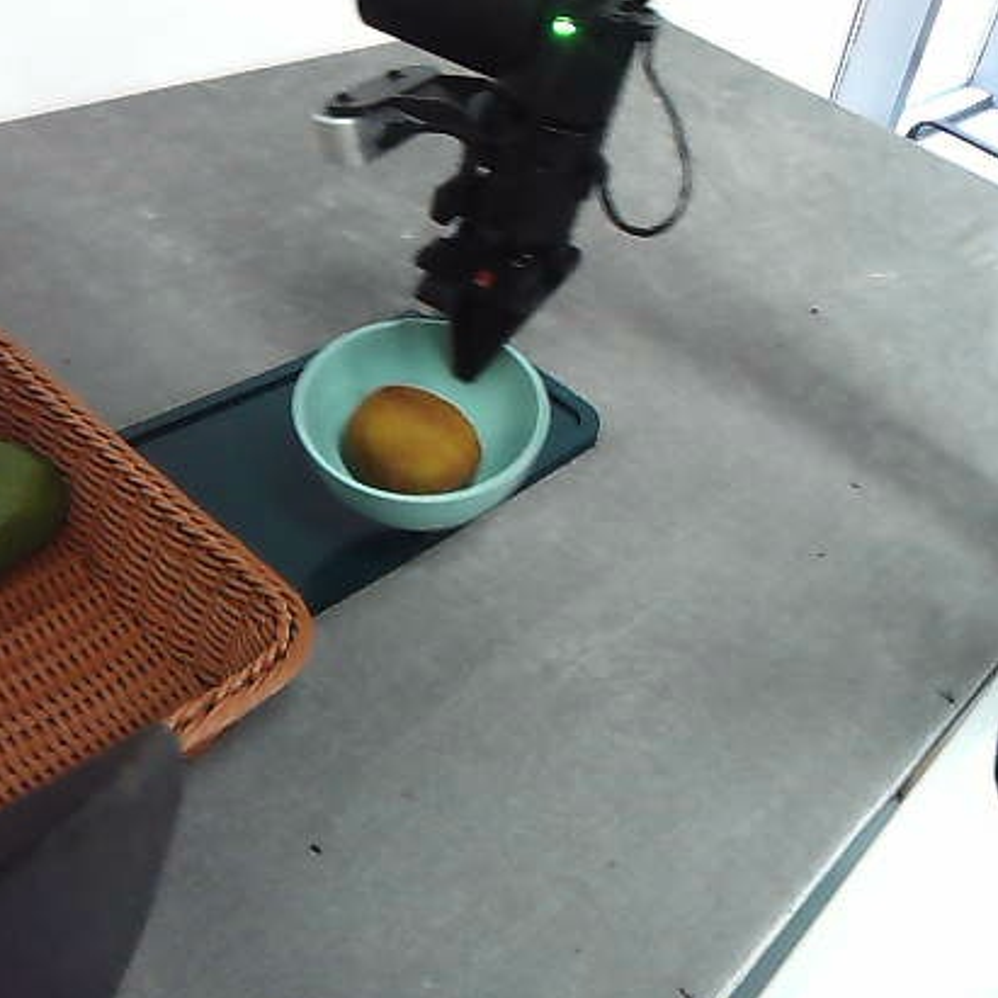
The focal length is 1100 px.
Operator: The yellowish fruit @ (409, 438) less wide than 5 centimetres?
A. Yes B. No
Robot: B
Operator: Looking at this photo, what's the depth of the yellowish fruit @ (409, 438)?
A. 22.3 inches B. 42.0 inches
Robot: A
